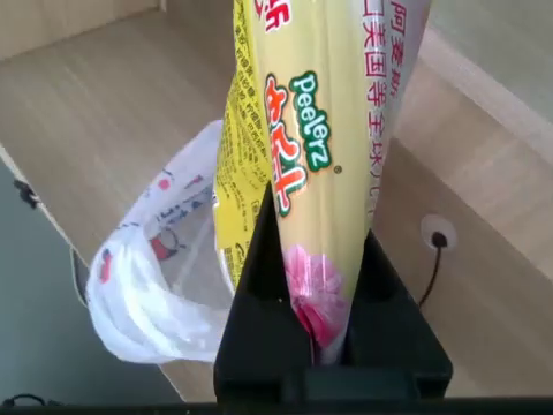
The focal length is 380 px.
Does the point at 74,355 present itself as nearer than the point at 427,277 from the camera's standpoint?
No

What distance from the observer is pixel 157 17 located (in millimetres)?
583

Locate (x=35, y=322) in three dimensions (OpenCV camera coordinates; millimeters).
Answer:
(-633, 301, 966)

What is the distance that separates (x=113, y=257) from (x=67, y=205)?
0.17 m

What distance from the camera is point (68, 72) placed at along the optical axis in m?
0.51

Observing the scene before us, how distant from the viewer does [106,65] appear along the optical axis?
528 mm

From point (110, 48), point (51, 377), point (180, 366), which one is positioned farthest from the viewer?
point (51, 377)

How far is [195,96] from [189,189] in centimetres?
18.9

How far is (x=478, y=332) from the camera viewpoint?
482 millimetres

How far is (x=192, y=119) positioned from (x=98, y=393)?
792mm

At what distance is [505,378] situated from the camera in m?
0.46

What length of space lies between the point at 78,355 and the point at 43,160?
0.71 metres

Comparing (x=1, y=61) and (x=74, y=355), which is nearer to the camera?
(x=1, y=61)

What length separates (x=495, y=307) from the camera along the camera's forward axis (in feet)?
1.63

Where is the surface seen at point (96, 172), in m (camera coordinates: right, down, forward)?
(-0.221, -0.043, 0.454)

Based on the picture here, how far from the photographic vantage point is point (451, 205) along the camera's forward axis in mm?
539

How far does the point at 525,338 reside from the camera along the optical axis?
488 mm
